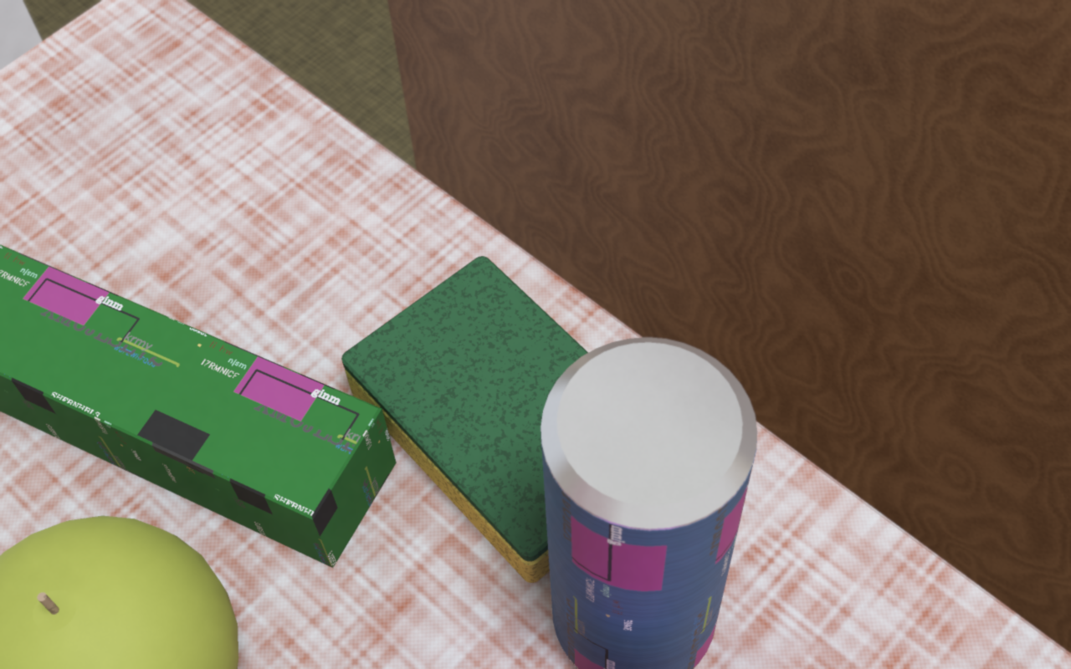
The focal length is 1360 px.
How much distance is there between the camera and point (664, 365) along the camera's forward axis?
0.337 m

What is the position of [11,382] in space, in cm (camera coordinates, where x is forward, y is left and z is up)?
(45.3, 17.5, -1.6)

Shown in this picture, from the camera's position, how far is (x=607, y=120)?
2.278 ft

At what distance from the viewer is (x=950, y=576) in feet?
1.464

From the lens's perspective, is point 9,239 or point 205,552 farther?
point 9,239

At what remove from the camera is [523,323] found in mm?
474

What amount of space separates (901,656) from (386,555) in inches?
6.73

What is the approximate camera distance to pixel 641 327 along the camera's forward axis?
0.824m

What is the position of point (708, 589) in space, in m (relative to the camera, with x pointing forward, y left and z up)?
(0.369, -0.047, -0.069)

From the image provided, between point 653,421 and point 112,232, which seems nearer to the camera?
point 653,421

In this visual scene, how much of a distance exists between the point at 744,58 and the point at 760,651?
0.869 feet

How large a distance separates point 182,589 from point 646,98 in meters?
0.362

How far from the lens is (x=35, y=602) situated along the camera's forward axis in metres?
0.372

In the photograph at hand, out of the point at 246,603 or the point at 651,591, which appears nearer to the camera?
the point at 651,591

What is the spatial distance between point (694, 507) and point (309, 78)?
1560 mm

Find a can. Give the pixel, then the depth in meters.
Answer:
(643,501), 0.318 meters

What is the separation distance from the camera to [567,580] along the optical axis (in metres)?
0.373

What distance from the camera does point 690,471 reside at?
322 mm
